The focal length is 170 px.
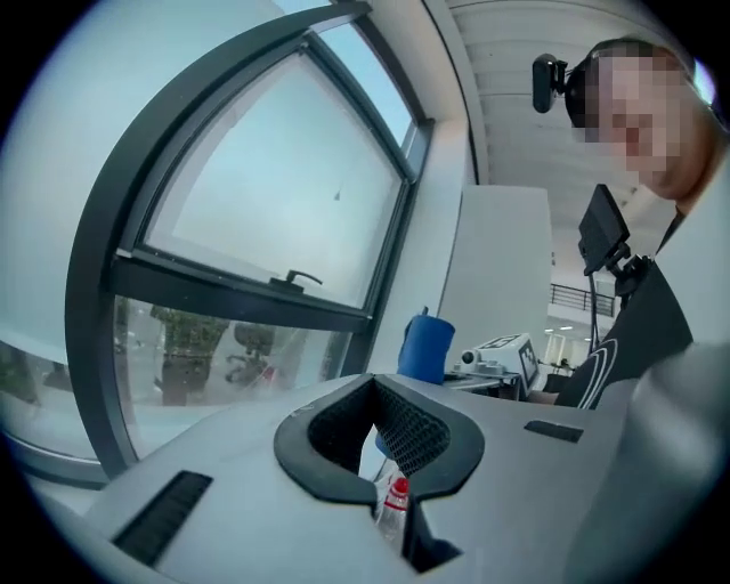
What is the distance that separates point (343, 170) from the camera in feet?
1.867

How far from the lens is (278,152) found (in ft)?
1.256

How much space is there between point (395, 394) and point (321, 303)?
56.0 cm

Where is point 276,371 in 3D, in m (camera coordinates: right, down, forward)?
(-0.375, 0.323, 0.623)

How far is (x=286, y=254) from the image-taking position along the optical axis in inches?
19.55

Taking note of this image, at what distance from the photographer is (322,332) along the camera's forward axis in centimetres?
77.0

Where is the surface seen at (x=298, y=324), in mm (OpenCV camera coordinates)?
(-233, 106, 546)

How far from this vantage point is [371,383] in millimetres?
96

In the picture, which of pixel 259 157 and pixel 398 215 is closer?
pixel 259 157

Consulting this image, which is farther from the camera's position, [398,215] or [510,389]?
[398,215]

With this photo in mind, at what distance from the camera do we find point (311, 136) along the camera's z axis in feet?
1.429

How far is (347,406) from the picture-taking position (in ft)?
0.260

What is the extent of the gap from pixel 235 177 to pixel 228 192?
0.143 feet

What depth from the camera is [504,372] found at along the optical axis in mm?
158

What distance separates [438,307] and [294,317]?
22.69 inches

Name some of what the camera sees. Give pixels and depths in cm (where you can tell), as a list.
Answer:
- red-capped bottle [392, 504]
- cloth [426, 347]: 15.5 cm

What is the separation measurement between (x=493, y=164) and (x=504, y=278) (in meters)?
1.483

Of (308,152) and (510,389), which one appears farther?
(308,152)
